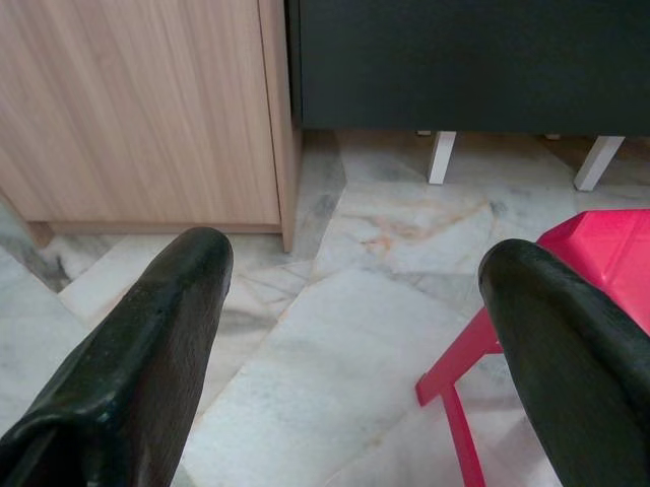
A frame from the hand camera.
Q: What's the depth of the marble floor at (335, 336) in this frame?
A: 0.806 m.
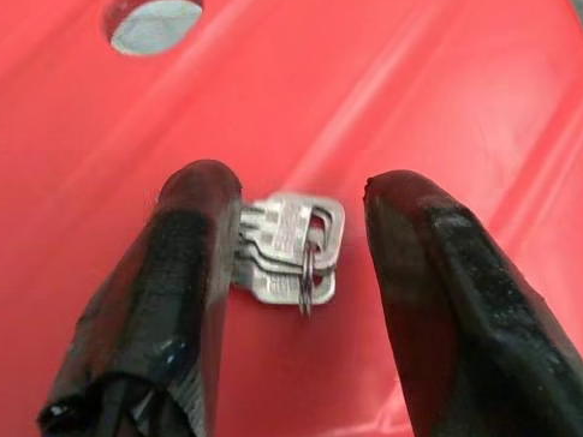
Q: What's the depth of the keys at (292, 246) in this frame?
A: 0.101 m.
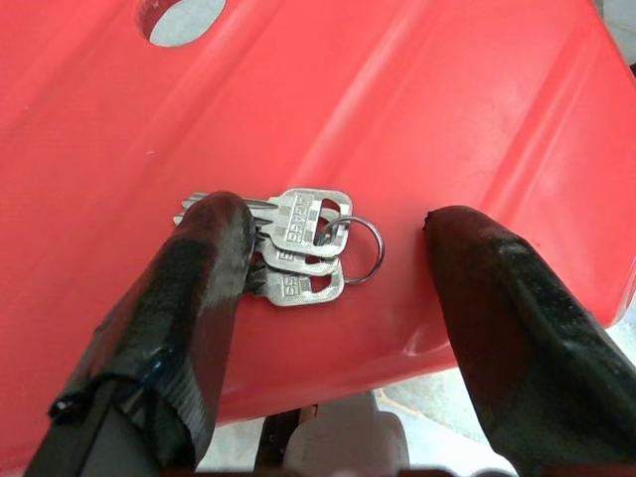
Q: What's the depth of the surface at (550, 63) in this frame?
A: 0.117 m.
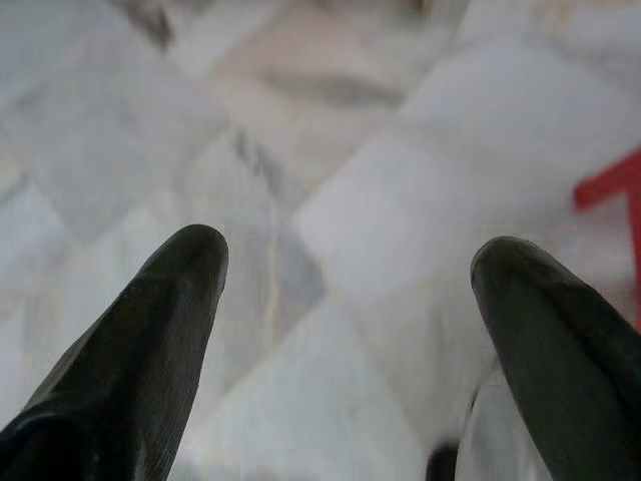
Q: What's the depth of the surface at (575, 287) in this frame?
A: 0.073 m.
